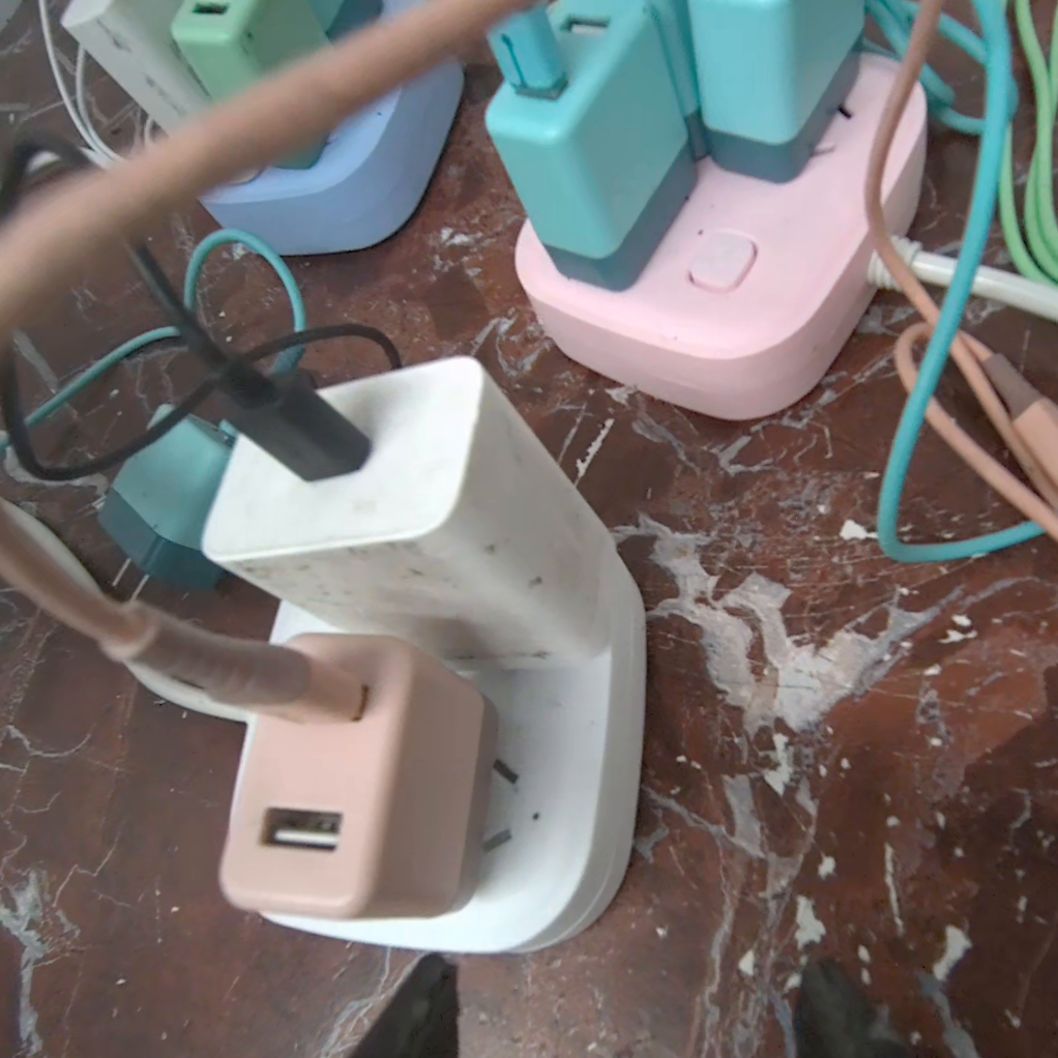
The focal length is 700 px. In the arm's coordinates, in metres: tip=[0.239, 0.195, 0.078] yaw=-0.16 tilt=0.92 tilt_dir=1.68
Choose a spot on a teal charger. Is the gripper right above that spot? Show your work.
Teal charger: pixel (777, 17)
Spot straight below the gripper: (716, 958)
Error right in the image ≈ 0.040 m
Error up in the image ≈ 0.167 m
Image right, in the arm's axes = (cos(yaw), sin(yaw)) = (cos(-0.16), sin(-0.16)) = (0.987, -0.159)
Image up, in the arm's axes = (-sin(yaw), cos(yaw)) = (0.159, 0.987)
Move = error right × image right + error up × image up = 0.040 × (0.987, -0.159) + 0.167 × (0.159, 0.987) = (0.066, 0.158) m
Target = tip + move = (0.239, 0.195) + (0.066, 0.158) = (0.305, 0.353) m
Length of the move = √(0.066² + 0.158²) = 0.171 m
Lined up (within 0.02 m)? 0.171 ≥ 0.02, so no
